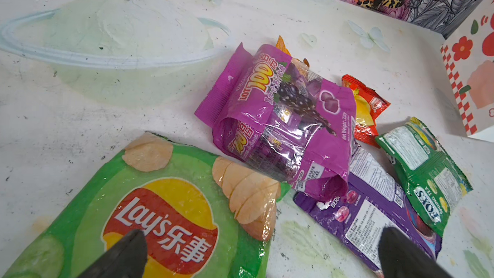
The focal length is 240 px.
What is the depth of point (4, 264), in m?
0.171
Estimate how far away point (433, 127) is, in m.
0.456
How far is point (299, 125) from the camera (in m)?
0.245
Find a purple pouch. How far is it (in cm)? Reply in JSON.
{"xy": [356, 216], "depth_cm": 26.6}
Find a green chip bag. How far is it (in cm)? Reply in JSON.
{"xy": [434, 181], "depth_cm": 32.9}
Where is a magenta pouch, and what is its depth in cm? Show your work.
Position in the image: (279, 116)
Opposite edges: (216, 81), (350, 156)
Apparent size = √((350 - 216)² + (156 - 81)²) = 154 px
Actual size ≈ 16.2 cm
Distance = focal length · actual size / apparent size = 240 · 16.2 / 154 = 25.2 cm
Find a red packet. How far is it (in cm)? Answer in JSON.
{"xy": [372, 104], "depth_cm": 37.7}
